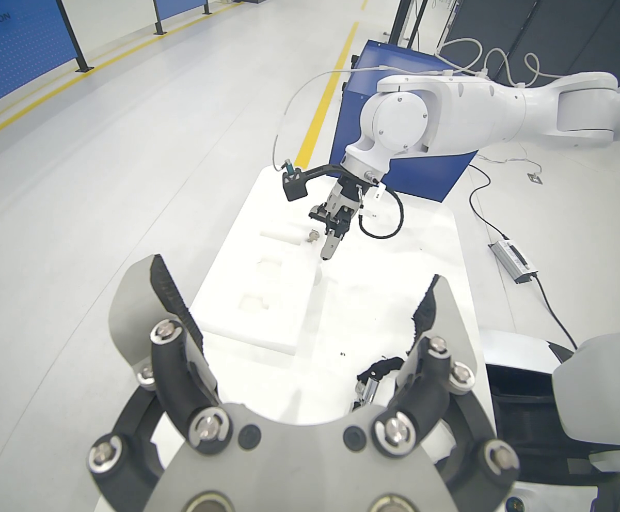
Tell me how far into the scene the spot at (450, 153) sits, measured from the camera.
0.41 m.
distance from camera to the spot at (113, 136)?
Depth: 1.76 m.
Camera distance of the spot at (165, 9)?
Roughly 3.17 m.
Next: the spot at (507, 24) or the spot at (293, 248), which is closer to the camera?
The spot at (293, 248) is closer.
